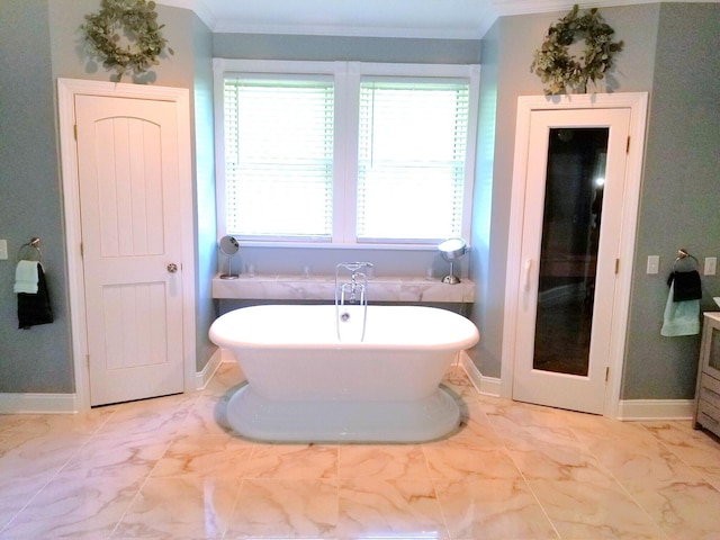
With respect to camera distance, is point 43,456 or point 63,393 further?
point 63,393

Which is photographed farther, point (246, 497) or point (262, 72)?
point (262, 72)

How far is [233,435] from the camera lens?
2816 mm

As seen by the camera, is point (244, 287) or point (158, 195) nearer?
point (158, 195)

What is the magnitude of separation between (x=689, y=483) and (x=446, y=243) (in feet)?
6.76

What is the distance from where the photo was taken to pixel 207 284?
3582mm

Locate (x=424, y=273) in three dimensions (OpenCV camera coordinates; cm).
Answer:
(53, 3, 392)

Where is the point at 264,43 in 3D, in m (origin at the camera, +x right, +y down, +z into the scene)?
(-0.72, -1.72, 3.64)

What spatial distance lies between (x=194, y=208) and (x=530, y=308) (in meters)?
2.36

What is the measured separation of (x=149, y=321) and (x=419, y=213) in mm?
2154

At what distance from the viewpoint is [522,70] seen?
3.08 meters

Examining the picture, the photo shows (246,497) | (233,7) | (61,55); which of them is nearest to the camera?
(246,497)

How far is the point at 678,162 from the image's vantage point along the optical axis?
2.87 metres

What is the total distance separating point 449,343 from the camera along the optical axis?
269 centimetres

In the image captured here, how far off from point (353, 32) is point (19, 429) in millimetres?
3459

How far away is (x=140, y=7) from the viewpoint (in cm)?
284

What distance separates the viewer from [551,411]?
3213 mm

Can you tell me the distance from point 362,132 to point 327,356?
1908 mm

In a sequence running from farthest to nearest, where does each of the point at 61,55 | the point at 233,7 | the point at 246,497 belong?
1. the point at 233,7
2. the point at 61,55
3. the point at 246,497

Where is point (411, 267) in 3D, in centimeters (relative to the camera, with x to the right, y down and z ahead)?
(42, -2, 392)

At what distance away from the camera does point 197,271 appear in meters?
3.32

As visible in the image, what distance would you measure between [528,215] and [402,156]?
1146mm

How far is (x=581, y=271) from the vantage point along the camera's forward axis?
10.4 ft
